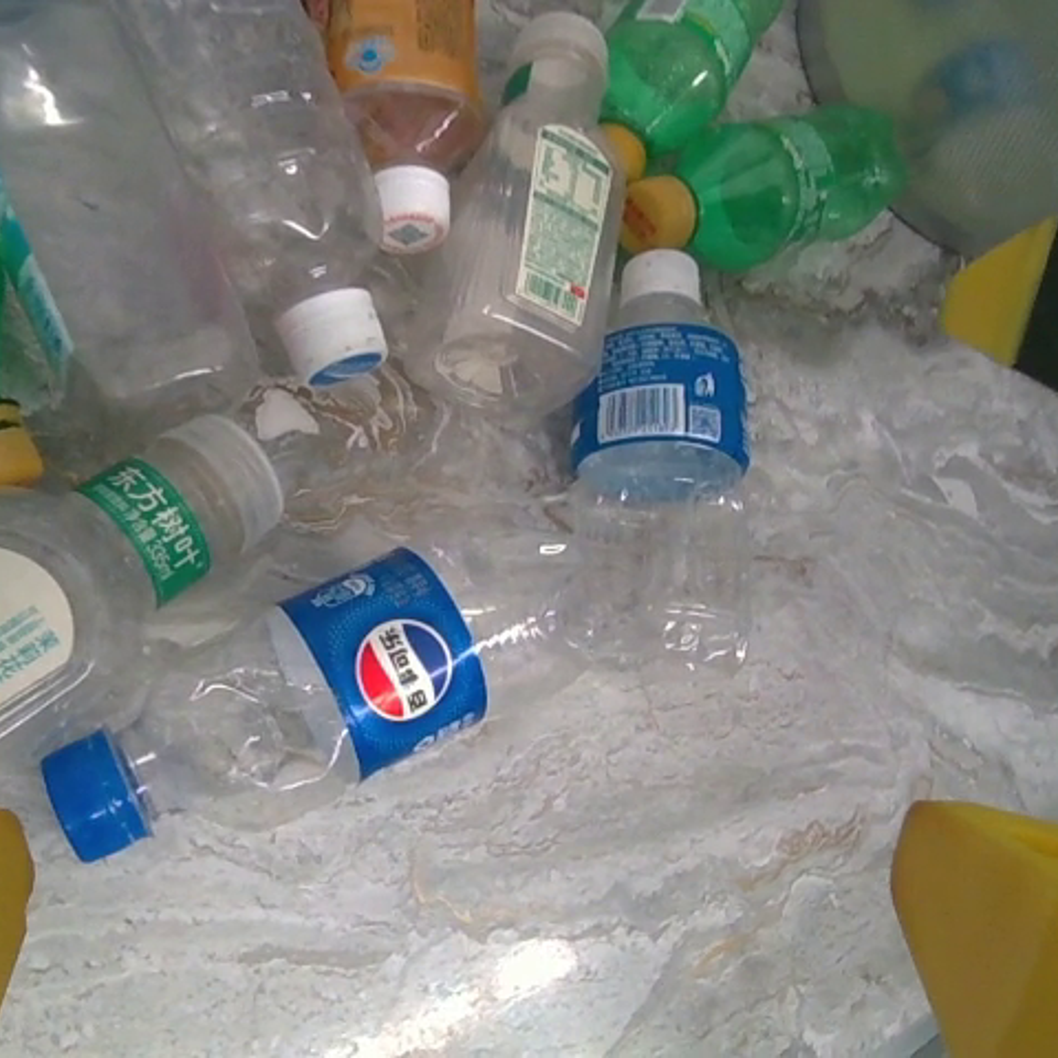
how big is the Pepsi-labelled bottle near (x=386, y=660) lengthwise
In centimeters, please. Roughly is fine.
15 cm
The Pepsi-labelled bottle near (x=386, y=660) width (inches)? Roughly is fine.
2 in
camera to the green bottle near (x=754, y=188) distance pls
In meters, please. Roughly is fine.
0.35 m
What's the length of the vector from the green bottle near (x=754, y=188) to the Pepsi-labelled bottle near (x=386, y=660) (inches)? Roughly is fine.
10 in
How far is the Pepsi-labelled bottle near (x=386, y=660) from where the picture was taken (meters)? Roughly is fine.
0.23 m
